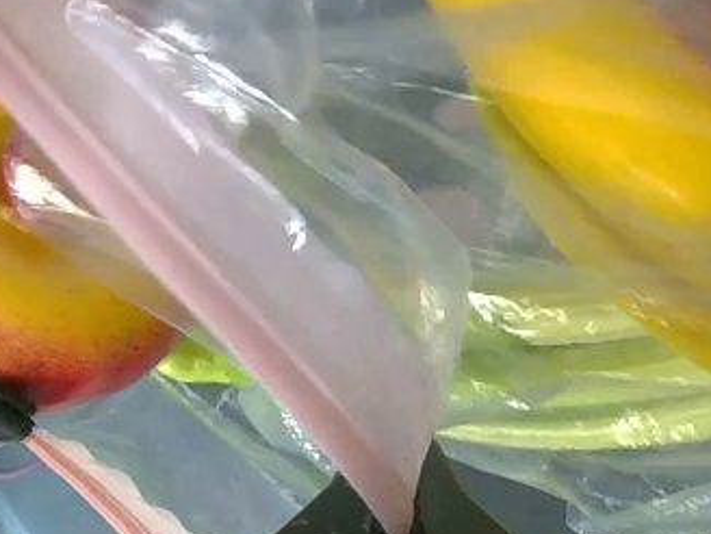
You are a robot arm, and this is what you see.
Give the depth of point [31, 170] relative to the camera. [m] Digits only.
0.119
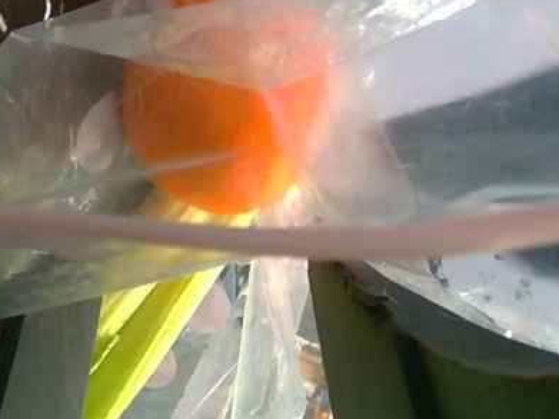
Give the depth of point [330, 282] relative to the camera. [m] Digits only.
0.133
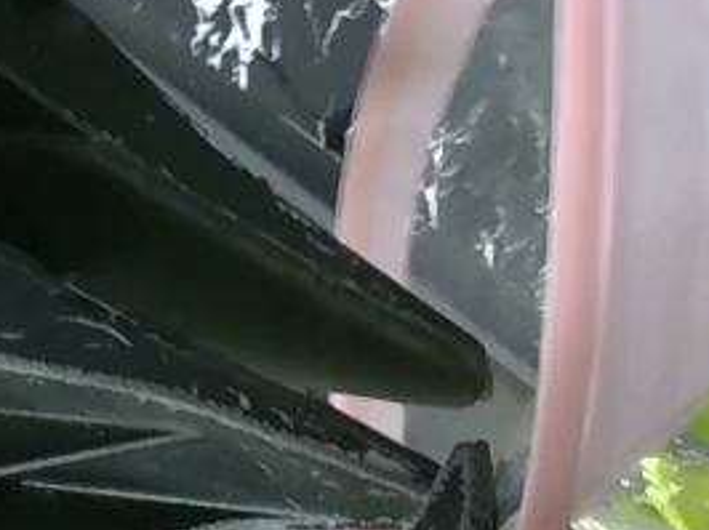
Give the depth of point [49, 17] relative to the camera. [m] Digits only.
0.143
